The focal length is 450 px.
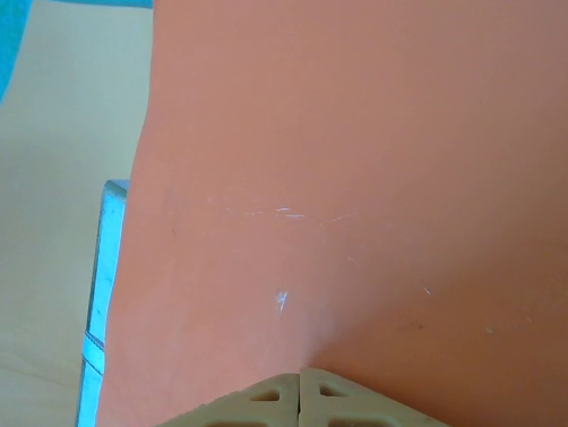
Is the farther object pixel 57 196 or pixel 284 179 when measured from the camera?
pixel 57 196

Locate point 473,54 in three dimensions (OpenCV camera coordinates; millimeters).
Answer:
(33, -28, 77)

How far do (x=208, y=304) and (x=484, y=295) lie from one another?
0.224ft

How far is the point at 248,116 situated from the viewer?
0.105 meters

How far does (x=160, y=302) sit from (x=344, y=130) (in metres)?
0.074

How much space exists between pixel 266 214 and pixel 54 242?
0.907 ft

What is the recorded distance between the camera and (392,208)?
86 millimetres

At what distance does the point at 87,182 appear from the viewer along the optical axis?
29.1 cm

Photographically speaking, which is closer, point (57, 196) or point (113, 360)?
point (113, 360)

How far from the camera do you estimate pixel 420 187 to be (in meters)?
0.083

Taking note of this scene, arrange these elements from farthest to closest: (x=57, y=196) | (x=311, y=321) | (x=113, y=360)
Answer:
(x=57, y=196) → (x=113, y=360) → (x=311, y=321)

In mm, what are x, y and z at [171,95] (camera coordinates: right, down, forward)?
(-29, -30, 117)

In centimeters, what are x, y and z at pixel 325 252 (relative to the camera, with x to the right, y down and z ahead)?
(0.9, 0.8, 9.4)

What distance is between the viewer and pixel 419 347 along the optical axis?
0.273ft

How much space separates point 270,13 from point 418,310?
2.76 inches

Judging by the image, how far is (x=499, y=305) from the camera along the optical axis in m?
0.076

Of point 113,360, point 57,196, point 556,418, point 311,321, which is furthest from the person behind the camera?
point 57,196

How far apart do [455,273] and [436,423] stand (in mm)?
26

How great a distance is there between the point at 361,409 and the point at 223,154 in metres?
0.066

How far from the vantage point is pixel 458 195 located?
0.260 ft

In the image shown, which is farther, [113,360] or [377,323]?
[113,360]

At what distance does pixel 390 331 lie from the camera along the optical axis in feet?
0.283

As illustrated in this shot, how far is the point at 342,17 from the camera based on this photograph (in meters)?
0.090
